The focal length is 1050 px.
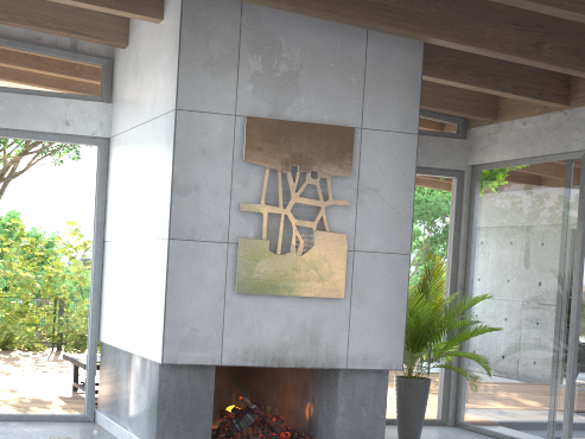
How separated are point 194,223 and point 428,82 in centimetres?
360

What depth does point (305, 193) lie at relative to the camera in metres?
8.28

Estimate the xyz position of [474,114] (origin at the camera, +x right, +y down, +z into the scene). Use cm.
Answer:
(177, -102, 1078)

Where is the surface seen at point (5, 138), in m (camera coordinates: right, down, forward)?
(-2.62, -0.75, 9.50)

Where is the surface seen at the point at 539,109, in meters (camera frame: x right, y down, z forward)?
(2.28, -1.01, 10.26)

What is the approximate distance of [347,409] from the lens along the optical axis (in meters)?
8.56

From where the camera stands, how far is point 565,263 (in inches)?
387

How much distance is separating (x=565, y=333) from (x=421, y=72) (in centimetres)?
280

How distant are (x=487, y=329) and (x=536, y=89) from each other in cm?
218

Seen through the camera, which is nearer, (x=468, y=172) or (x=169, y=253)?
(x=169, y=253)

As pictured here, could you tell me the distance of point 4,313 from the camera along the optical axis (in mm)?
9443

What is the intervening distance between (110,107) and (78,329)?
82.7 inches

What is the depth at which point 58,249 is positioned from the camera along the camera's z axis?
9.66 m

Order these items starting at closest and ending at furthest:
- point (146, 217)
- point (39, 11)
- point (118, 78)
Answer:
point (146, 217), point (39, 11), point (118, 78)

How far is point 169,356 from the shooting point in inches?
309

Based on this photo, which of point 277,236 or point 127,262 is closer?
point 277,236

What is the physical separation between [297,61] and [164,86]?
104 cm

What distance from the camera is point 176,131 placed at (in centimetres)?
791

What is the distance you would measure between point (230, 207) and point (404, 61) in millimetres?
1878

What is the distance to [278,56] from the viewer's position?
8250 millimetres

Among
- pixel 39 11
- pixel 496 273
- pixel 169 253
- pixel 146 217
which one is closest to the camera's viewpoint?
pixel 169 253

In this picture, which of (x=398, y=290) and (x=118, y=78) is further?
(x=118, y=78)

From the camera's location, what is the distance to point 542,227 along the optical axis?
33.4 feet
